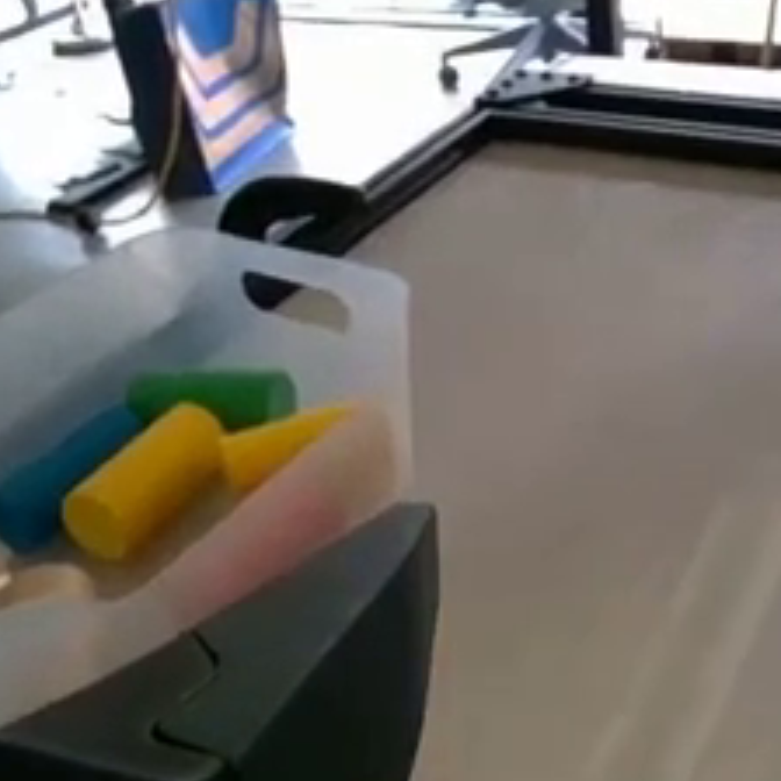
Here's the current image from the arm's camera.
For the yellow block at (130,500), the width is 3.1 cm.
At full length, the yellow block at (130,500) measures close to 6.1 cm.
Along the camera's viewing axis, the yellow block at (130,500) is 38.6 cm out.
